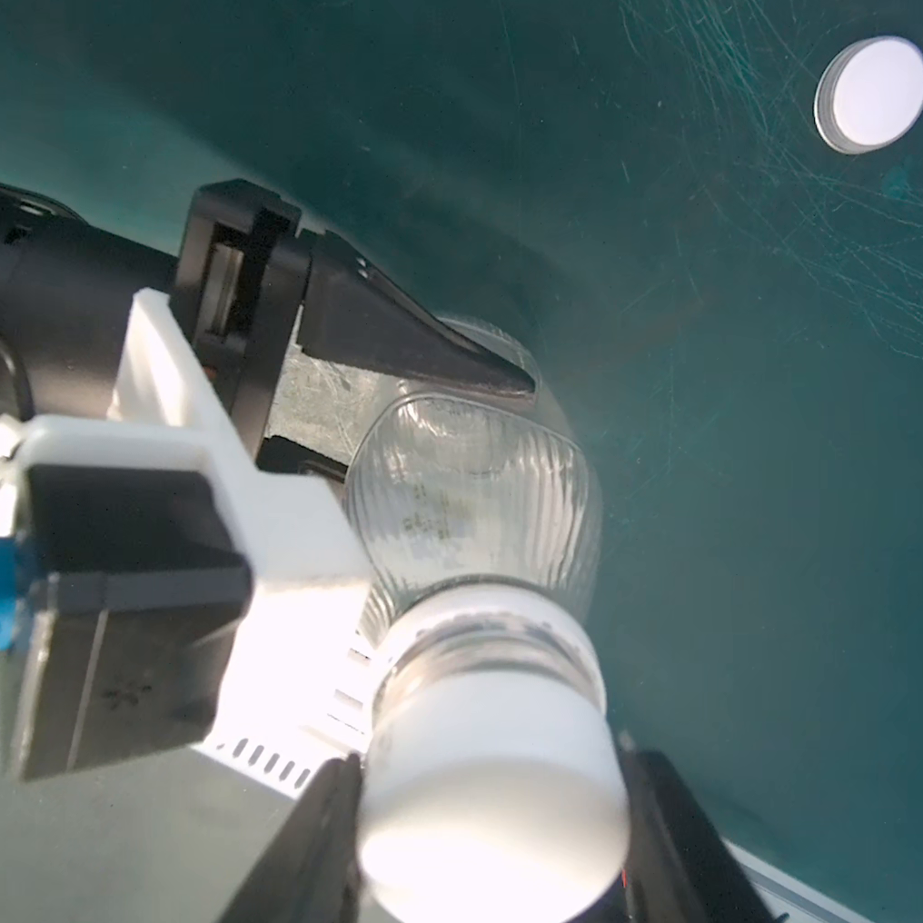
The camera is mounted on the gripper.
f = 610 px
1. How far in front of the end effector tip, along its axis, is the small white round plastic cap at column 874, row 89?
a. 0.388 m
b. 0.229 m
b.
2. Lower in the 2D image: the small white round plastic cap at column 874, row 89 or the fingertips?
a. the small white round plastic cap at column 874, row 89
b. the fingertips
b.
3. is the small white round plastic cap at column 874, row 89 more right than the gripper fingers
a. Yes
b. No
a.
